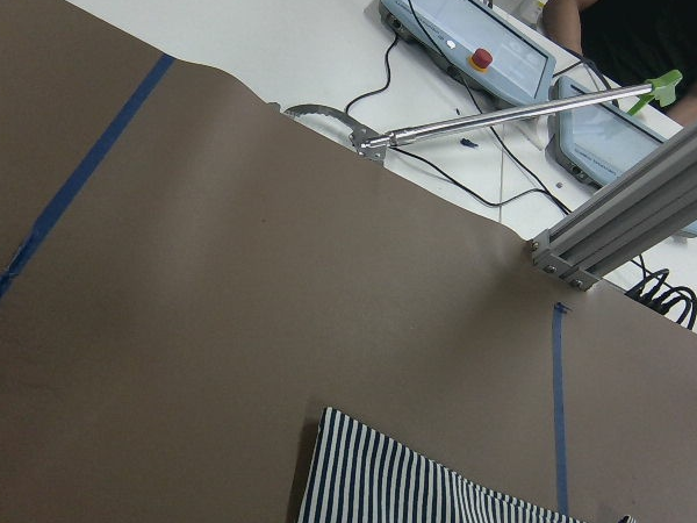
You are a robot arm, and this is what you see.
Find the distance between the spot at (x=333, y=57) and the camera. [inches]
28.8 inches.

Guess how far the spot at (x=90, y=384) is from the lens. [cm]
29.6 centimetres.

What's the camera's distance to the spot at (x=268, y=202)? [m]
0.414 metres.

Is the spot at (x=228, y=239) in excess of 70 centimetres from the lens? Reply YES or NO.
NO.

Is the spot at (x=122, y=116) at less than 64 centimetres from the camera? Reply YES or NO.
YES.

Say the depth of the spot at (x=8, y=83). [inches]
14.5 inches.

